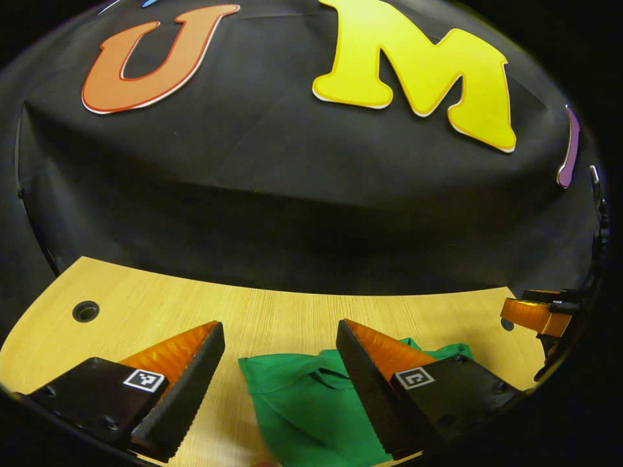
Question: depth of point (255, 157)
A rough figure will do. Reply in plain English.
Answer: It's about 230 millimeters away.

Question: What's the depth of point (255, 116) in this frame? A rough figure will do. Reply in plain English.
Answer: It's about 202 millimeters away.

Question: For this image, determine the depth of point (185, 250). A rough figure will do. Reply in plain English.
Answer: About 298 millimeters.

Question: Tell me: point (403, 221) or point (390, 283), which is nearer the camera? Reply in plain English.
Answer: Point (403, 221) is closer.

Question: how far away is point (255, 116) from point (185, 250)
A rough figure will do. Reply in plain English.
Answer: Straight line: 258 millimeters.

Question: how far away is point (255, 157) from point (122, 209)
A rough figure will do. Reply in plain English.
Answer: It comes to 265 millimeters.

